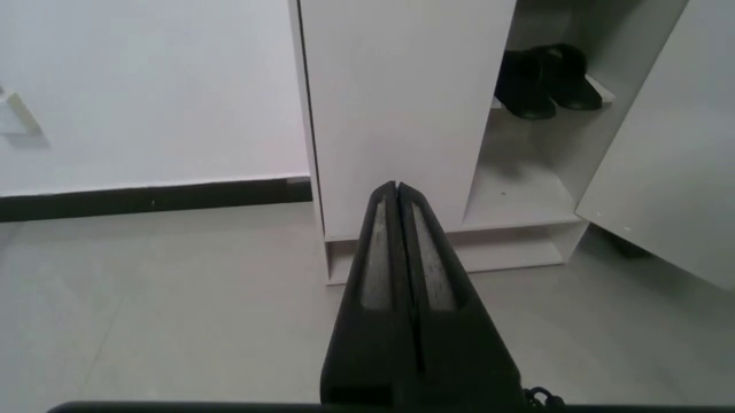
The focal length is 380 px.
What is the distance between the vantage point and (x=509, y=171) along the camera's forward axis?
75.5 centimetres

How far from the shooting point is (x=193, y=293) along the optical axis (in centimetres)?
71.1

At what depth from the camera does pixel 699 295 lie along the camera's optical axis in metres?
0.716

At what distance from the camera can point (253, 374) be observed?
0.607 meters

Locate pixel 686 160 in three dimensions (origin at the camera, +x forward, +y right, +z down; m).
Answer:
(0.510, 0.432, -0.068)

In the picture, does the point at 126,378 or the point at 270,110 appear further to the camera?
the point at 270,110

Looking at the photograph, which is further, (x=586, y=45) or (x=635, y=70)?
(x=586, y=45)

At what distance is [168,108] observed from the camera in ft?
2.318

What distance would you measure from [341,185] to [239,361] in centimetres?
34.4

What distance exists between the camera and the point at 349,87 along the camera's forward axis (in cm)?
43.8

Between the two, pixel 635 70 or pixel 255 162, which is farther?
pixel 255 162

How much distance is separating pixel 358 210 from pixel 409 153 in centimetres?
11.8

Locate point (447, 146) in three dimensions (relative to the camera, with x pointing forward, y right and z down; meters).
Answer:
(0.520, 0.110, -0.088)

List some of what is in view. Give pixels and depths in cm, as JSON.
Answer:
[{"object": "closed door", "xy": [395, 103], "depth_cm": 46.2}]

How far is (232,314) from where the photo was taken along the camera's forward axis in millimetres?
680

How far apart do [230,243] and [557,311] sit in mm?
652

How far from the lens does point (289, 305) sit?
69.1 centimetres

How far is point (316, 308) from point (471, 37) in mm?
502
